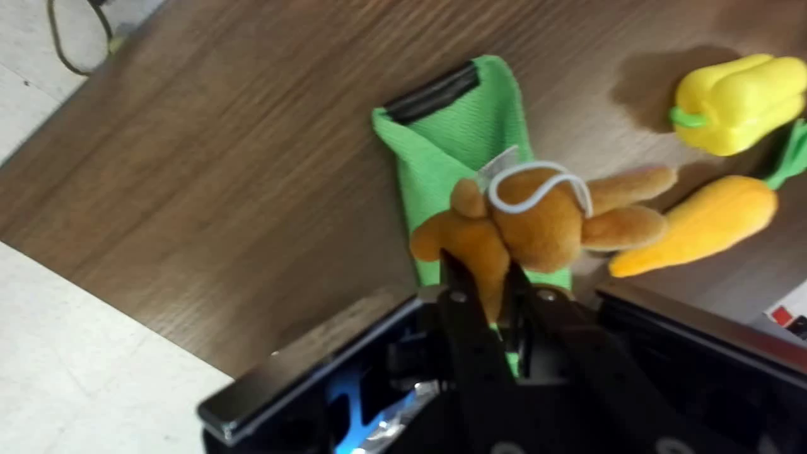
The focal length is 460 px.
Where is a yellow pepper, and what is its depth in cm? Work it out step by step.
Position in the image: (734, 104)
Opposite edges: (730, 61), (752, 146)
Apparent span = √((752 - 730)² + (146 - 61)²) = 88 px
True span ≈ 4.9 cm
Depth = focal length · true span / apparent span = 460 · 4.9 / 88 = 25.6 cm
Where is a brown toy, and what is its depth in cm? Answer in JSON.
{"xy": [536, 234], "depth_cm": 15.0}
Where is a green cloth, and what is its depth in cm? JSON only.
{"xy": [491, 113], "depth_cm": 24.7}
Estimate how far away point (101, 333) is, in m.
1.094
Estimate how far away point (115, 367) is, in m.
1.152
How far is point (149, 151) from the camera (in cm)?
22.4
